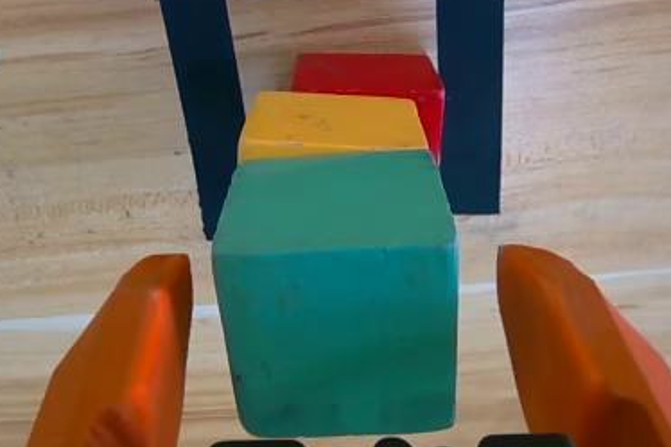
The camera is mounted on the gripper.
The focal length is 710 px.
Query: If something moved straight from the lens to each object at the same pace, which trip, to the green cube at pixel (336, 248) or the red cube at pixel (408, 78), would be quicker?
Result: the green cube
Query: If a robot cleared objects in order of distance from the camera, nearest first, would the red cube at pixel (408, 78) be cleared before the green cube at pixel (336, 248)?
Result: no
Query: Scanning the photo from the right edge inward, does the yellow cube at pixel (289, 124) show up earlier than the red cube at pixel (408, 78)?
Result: no
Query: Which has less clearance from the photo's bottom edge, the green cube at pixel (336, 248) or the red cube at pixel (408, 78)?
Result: the green cube
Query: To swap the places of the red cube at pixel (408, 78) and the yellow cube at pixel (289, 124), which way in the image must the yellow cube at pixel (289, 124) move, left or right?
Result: right
